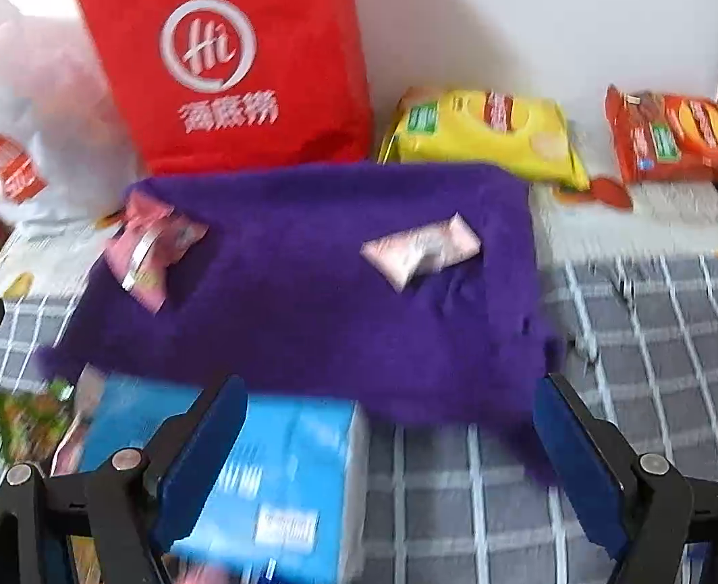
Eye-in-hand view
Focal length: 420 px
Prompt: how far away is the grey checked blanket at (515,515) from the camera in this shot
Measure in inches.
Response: Maybe 8 inches.

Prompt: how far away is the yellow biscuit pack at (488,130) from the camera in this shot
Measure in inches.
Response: Maybe 13 inches.

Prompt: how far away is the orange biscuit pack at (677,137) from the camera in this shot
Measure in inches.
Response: Maybe 12 inches.

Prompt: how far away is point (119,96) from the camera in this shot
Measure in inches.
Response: Maybe 12 inches.

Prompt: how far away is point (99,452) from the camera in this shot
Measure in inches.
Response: Maybe 7 inches.

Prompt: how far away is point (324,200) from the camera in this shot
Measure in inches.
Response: Maybe 14 inches.

